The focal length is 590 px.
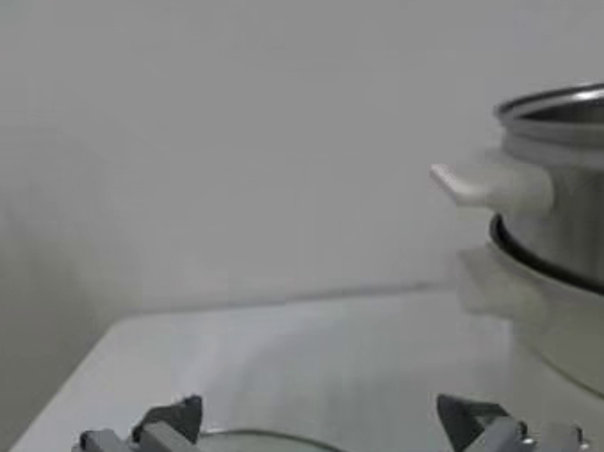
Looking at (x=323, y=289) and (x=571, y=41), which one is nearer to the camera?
(x=571, y=41)

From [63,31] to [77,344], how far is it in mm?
370

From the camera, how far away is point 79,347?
729 mm

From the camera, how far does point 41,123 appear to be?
25.64 inches

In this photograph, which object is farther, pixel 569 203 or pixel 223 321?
pixel 223 321

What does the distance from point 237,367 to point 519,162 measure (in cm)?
34.0

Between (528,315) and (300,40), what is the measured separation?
412 millimetres

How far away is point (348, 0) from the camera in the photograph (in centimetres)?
60.2

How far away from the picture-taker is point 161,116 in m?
0.64

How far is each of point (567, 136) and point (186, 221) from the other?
1.579 ft

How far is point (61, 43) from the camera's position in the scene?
0.63 meters

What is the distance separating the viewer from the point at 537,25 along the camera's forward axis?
601 mm

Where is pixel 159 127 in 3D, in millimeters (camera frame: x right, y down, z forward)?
(-156, -107, 646)

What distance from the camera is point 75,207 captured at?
26.64 inches

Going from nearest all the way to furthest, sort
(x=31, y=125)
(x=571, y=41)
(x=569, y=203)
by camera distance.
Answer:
(x=569, y=203) → (x=571, y=41) → (x=31, y=125)

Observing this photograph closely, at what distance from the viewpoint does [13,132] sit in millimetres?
656

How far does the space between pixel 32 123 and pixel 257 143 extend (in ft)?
0.82

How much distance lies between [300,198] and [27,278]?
34.9 cm

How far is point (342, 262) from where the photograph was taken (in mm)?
679

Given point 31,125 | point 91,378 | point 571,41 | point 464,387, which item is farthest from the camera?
point 31,125

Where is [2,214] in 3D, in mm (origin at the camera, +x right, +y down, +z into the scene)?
(-353, -13, 684)

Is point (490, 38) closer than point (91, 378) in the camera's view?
No

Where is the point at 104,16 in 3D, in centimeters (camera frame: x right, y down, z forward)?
(-20.4, -21.4, 61.7)
